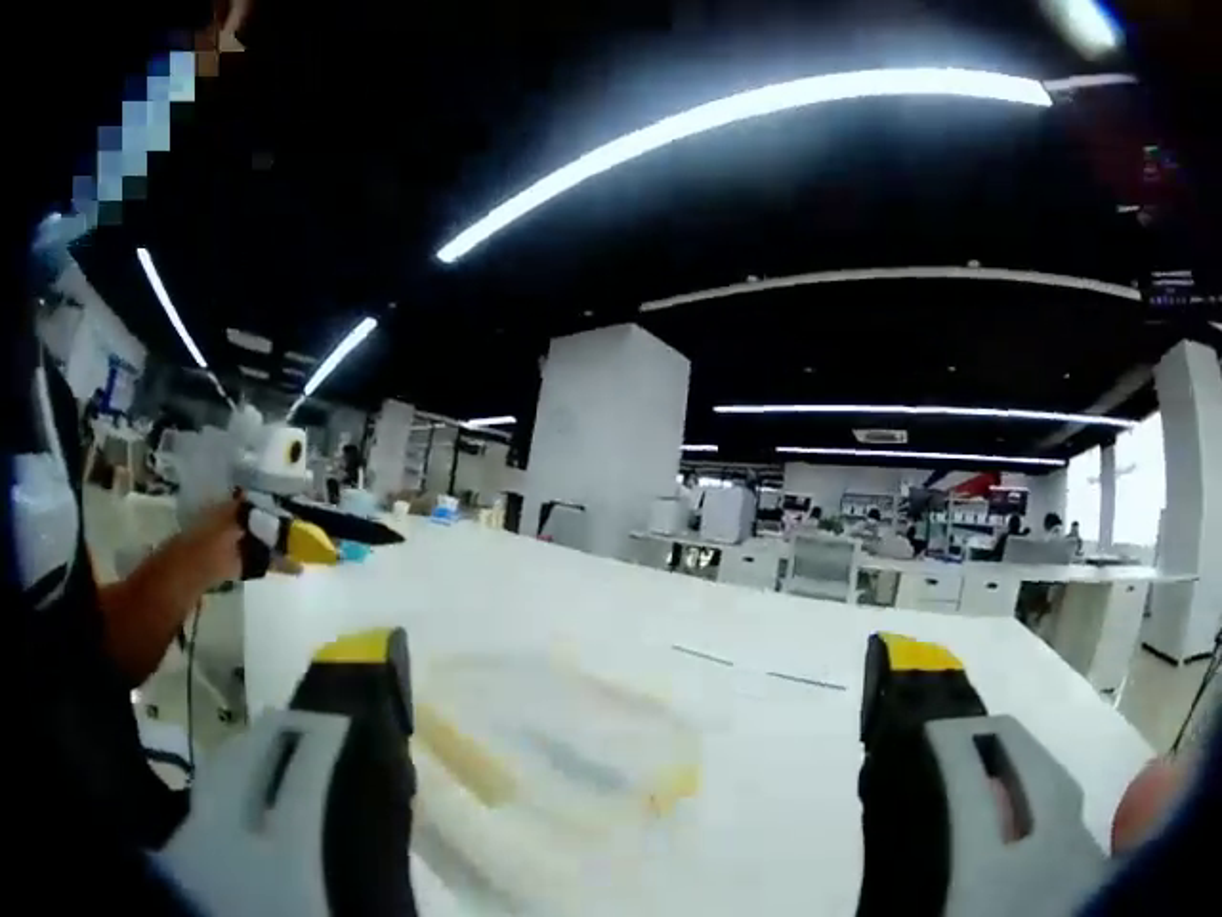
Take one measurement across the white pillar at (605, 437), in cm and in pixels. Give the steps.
Actual size ≈ 146.5 cm
Edges: (536, 425), (680, 451)
Size in pixels = √((680 − 536)² + (451 − 425)²) = 146 px
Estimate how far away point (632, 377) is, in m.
3.507
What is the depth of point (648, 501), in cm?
362.6
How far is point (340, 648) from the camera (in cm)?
7.9
